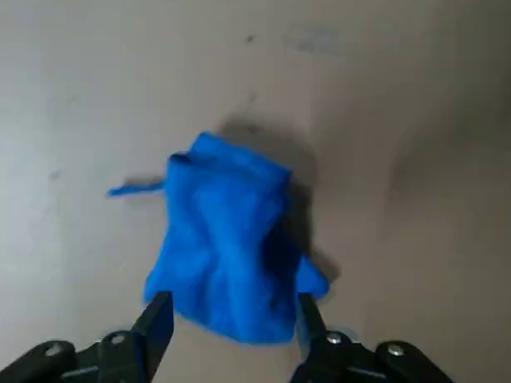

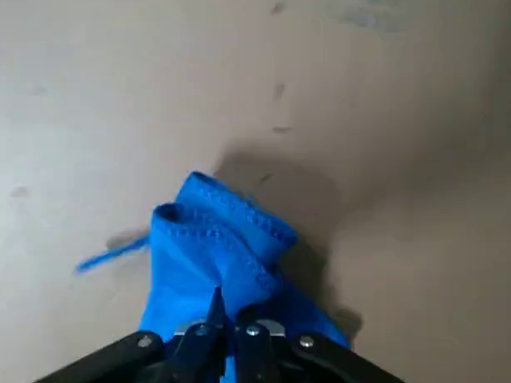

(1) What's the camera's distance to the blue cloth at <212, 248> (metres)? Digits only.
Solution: 0.137
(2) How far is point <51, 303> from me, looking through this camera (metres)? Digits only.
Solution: 0.201
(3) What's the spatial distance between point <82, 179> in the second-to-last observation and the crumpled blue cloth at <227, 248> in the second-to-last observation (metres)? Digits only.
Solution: 0.114
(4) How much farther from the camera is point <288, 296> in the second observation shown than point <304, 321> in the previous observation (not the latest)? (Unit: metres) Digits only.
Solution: 0.044
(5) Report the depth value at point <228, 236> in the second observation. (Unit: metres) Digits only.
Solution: 0.137
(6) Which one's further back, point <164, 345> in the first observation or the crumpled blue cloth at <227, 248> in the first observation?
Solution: crumpled blue cloth at <227, 248> in the first observation
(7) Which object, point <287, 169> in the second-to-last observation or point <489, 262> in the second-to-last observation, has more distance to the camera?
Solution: point <489, 262> in the second-to-last observation
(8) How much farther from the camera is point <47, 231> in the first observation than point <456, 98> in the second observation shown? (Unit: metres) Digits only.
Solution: 0.068
